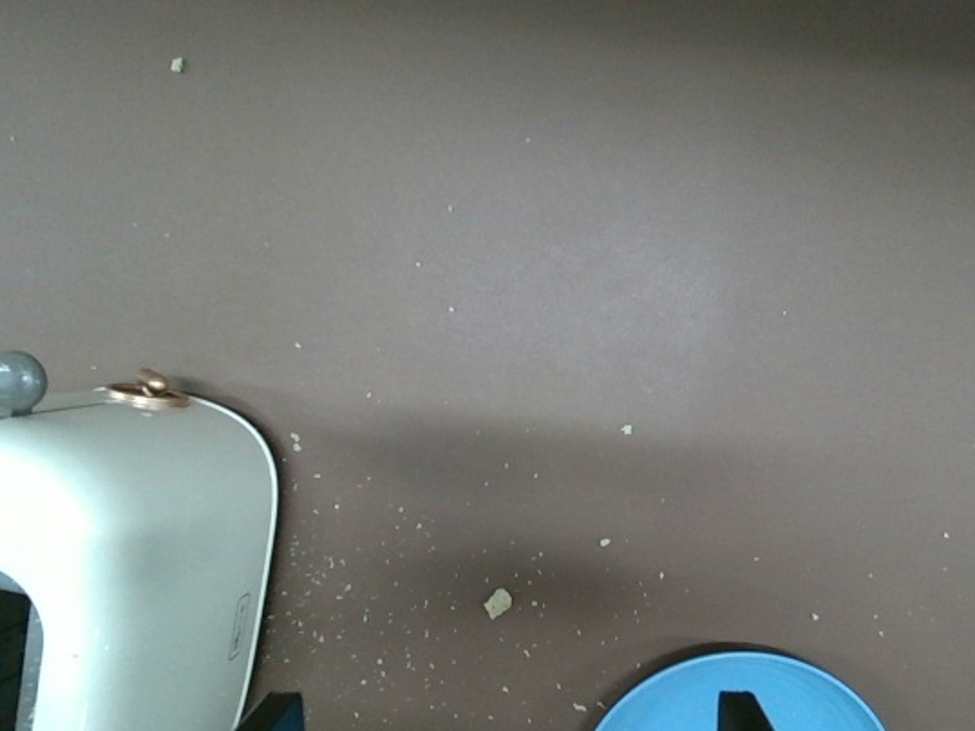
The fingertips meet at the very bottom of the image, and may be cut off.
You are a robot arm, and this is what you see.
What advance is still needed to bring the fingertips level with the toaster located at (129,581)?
11.5 centimetres

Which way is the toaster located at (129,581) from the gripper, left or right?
Left

